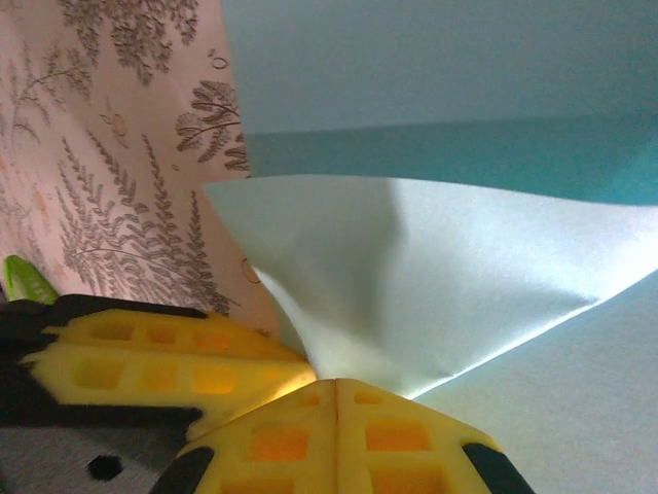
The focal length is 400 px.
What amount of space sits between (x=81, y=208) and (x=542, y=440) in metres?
0.199

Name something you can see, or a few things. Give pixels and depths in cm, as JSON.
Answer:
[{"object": "paper", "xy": [463, 268], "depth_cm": 6.9}]

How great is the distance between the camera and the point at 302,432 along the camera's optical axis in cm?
7.0

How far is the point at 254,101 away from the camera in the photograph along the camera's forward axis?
9.2cm

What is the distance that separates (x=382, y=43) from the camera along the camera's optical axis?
0.225 feet

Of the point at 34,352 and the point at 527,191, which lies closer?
the point at 527,191

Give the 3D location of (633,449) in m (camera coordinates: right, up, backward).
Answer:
(0.048, -0.032, -0.064)

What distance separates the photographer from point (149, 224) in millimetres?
146

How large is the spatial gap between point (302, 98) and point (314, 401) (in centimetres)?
6.2

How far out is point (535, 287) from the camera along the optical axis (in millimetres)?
64

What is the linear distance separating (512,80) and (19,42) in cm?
20.5

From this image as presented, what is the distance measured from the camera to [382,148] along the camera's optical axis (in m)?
0.075

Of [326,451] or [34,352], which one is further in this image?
[34,352]

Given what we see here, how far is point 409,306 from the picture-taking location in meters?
0.078

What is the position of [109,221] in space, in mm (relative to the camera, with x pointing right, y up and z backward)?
(-94, 11, -169)

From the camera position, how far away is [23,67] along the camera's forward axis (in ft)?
0.579

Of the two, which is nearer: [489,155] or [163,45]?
[489,155]

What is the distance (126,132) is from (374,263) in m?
0.106
